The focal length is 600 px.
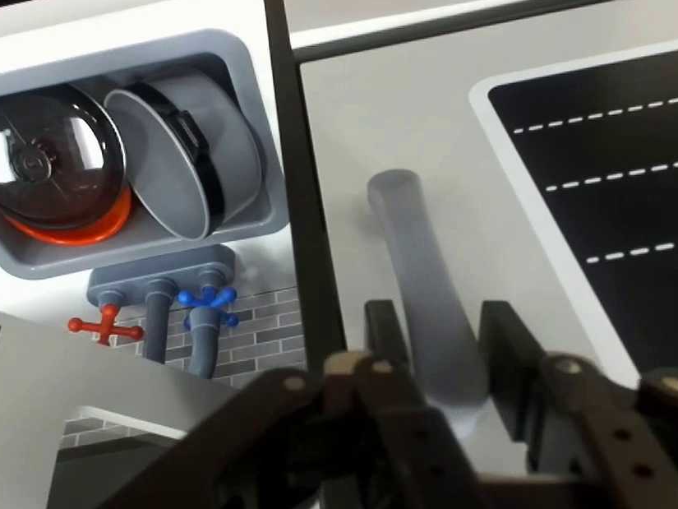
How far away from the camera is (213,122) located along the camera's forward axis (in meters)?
0.419

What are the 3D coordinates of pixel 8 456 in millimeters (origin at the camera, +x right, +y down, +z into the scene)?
(-119, 73, 214)

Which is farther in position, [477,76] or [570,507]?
[477,76]

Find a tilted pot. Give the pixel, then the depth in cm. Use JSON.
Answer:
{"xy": [160, 169], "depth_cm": 46.4}

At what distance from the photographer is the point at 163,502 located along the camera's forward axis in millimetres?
87

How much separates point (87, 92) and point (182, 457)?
1.355 ft

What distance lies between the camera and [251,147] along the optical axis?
0.440m

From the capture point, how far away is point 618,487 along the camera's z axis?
85 mm

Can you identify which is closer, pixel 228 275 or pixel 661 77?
pixel 661 77

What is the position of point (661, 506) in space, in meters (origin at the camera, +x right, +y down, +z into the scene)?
(0.043, 0.034, 0.080)

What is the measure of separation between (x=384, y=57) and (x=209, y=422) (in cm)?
24.6

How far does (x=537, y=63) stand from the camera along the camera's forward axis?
0.287m

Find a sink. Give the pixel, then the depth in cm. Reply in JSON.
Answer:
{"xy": [52, 265], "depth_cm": 52.0}

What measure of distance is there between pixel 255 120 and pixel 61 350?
0.237 meters

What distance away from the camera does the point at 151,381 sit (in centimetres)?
27.4

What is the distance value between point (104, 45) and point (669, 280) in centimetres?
35.2

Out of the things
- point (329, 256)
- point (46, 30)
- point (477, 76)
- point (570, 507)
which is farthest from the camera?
point (46, 30)

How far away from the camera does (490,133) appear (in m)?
0.260

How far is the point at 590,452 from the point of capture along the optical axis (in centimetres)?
9.4
